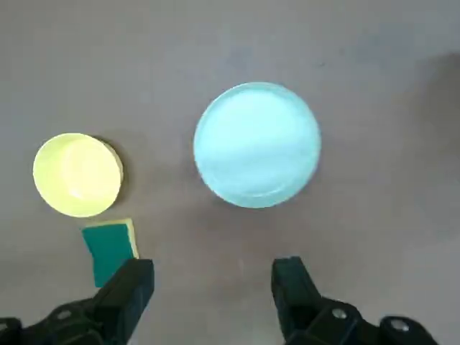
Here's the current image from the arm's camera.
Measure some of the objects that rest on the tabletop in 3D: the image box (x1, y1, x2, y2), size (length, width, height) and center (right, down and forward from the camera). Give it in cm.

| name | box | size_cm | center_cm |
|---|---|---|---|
| yellow cup | [33, 133, 123, 218] | [11.6, 11.3, 3.6] | [-22.0, 0.2, 40.8] |
| light blue plate | [193, 82, 321, 208] | [18.1, 18.0, 1.6] | [4.1, -3.8, 41.8] |

